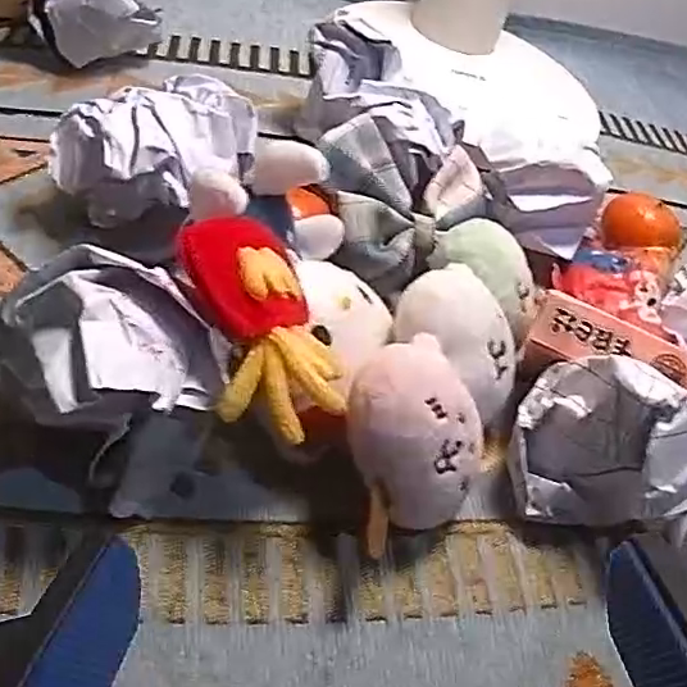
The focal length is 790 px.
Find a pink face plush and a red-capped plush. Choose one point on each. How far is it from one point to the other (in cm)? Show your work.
Pink face plush: at (413, 427), depth: about 19.8 cm
Red-capped plush: at (206, 248), depth: about 18.9 cm
Difference in the image plane: about 6.7 cm
Depth difference = 19.8 - 18.9 = 0.9 cm
Total distance = sqrt(difference in the image plane^2 + depth difference^2) = sqrt(6.7^2 + 0.9^2) = 6.8 cm
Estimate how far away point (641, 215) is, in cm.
33.1
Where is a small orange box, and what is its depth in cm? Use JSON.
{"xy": [569, 328], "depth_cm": 23.7}
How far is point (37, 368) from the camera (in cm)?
17.6
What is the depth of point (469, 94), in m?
0.387
